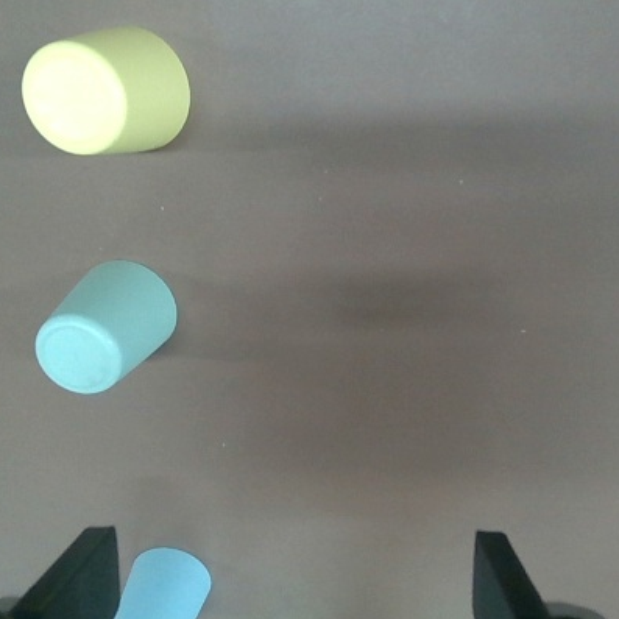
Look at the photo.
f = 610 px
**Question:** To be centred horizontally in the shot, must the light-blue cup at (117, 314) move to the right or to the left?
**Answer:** right

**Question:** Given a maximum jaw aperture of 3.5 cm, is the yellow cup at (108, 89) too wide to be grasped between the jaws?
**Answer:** yes

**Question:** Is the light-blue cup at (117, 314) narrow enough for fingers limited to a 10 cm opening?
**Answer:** yes

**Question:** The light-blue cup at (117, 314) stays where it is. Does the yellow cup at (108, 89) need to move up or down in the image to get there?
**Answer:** down

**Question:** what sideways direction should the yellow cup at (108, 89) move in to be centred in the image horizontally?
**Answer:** right

